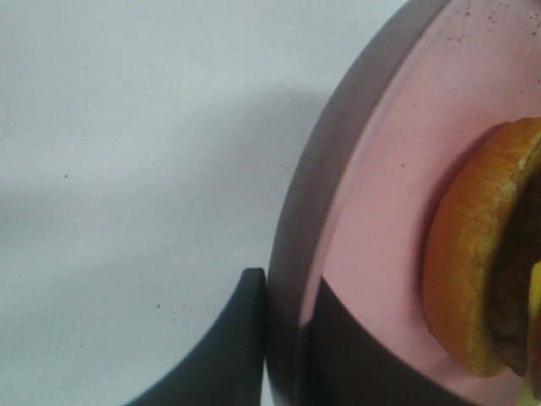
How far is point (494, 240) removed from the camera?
5.22 inches

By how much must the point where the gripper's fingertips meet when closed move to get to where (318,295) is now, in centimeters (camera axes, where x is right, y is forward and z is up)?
(0.6, -2.0, 1.4)

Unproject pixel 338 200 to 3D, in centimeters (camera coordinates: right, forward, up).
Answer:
(1.3, 8.2, -0.3)

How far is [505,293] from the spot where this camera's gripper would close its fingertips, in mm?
70

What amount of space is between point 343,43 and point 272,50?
6.2 cm

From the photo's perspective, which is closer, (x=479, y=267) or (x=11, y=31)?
(x=479, y=267)

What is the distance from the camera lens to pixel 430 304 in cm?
15.0

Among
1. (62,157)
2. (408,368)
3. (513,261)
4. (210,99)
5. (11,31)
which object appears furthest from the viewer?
(210,99)

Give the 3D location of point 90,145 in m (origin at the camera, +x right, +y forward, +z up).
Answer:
(-0.091, 0.215, 0.021)

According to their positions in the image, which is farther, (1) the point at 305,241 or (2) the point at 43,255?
(2) the point at 43,255

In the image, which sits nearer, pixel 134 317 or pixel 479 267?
pixel 479 267

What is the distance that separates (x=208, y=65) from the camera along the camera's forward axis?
9.59 inches

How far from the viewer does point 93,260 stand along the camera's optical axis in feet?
0.747

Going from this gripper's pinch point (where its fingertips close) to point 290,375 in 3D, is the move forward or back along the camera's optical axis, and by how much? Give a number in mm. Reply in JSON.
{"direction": "back", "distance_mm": 28}

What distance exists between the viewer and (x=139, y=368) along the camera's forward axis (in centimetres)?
25.8

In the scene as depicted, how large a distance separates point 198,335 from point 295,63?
7.48 inches

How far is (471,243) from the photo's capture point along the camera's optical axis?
5.34 inches

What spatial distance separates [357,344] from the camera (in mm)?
78

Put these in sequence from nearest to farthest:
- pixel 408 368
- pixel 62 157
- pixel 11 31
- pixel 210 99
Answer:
pixel 408 368 < pixel 11 31 < pixel 62 157 < pixel 210 99

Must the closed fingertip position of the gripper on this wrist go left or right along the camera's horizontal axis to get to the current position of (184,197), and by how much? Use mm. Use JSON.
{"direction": "left", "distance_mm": 56}

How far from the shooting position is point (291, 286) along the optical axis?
89 millimetres

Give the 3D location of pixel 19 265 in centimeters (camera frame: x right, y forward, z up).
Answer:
(-12.2, 20.8, -3.8)

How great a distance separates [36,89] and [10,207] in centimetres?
5.7

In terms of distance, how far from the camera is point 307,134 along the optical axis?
0.976 ft

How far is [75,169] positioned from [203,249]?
0.090m

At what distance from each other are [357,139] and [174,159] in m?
0.177

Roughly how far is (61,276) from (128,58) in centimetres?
11.7
